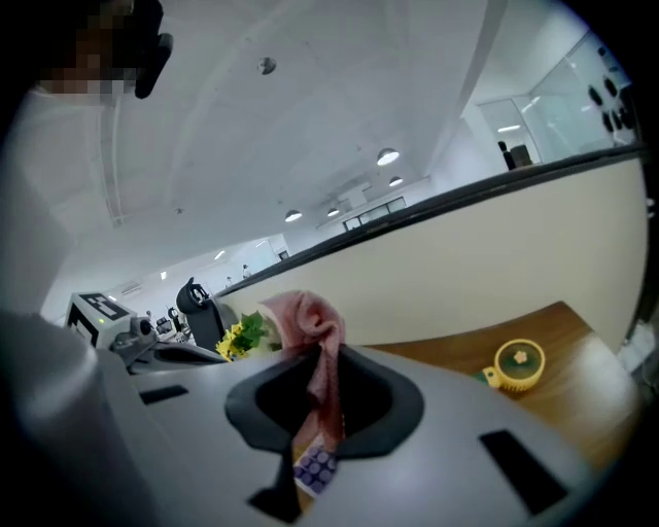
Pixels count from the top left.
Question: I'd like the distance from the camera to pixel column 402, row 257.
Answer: 0.288 metres

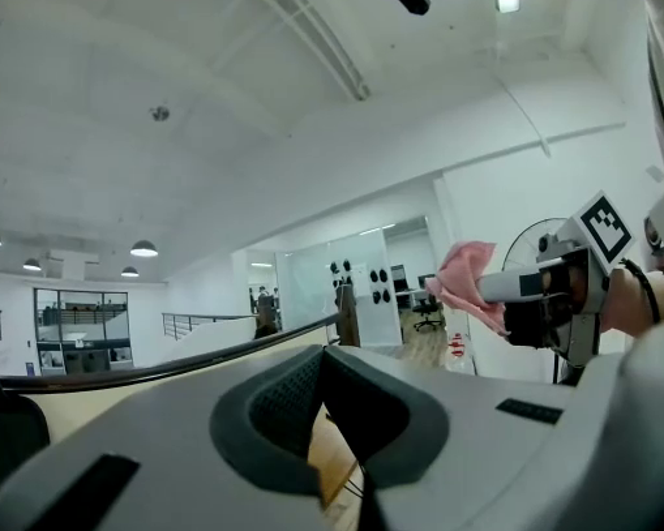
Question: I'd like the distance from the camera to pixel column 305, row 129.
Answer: 2.390 metres

